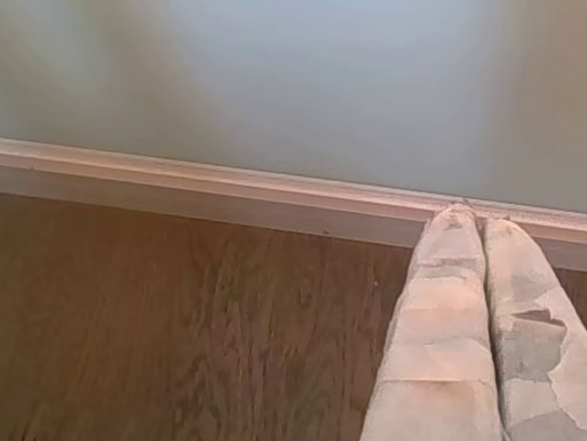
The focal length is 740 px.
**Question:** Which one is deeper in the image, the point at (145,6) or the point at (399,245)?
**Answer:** I think the point at (399,245).

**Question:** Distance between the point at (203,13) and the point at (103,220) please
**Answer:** I'd say 34.5 centimeters.

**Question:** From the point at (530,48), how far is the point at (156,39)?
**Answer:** Just about 30.2 centimeters.

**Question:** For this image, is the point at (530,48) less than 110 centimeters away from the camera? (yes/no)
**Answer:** Yes

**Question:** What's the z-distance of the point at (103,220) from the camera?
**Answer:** The camera is 86.6 centimeters from the point at (103,220).

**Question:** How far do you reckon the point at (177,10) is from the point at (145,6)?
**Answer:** Around 2.5 centimeters.

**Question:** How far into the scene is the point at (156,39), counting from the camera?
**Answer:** The point at (156,39) sits about 63.5 centimeters away.

